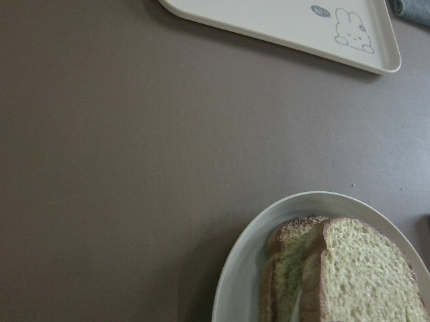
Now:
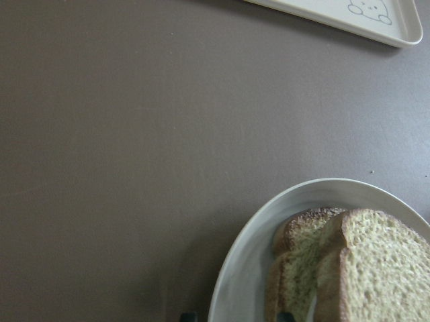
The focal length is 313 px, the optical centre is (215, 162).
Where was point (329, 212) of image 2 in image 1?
[314, 220]
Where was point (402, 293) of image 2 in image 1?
[372, 287]
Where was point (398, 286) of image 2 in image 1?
[369, 281]
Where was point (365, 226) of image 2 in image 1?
[342, 232]
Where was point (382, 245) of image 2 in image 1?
[357, 247]
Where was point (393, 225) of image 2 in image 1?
[367, 231]
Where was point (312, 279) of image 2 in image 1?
[299, 275]
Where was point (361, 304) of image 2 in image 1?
[337, 295]
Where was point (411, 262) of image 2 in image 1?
[381, 262]
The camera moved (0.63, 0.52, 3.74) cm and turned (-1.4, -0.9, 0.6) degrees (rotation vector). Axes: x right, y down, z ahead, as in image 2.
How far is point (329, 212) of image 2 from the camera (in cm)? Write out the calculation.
Same point in image 1: (314, 220)
Lens distortion: small
Corrected for the turn = (314, 220) rotated by (1.4, 0.9, -0.6) degrees = (320, 211)
Shift in x = 320 - 329 = -9 px, too small to triangulate
Depth: about 20.8 cm
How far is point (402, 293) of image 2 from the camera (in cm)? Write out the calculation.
Same point in image 1: (372, 287)
Lens distortion: small
Corrected for the turn = (372, 287) rotated by (1.4, 0.9, -0.6) degrees = (378, 278)
Shift in x = 378 - 402 = -24 px
Pixels from centre = 378 - 215 = 163 px
Depth = (focal length * move right - pixels from centre * move ahead) / shift = (313 * 0.63 - 163 * 3.74) / (-24) = (197.19 - 609.62) / (-24) = -412.43 / (-24) = 17.2 cm
